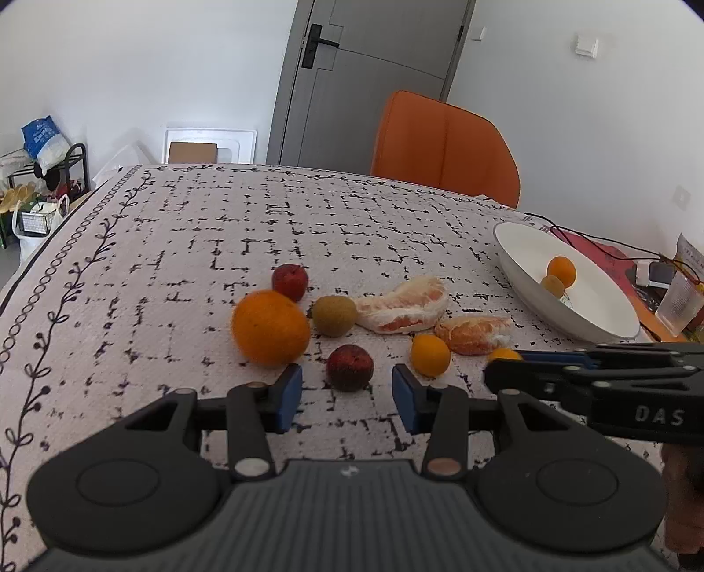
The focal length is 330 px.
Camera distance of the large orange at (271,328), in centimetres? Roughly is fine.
15
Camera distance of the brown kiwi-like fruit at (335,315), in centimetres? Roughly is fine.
19
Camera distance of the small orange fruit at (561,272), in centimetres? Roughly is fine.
31
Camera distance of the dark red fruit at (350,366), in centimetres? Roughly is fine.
16
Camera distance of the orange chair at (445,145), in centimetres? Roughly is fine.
77
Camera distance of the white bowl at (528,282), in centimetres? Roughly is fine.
26
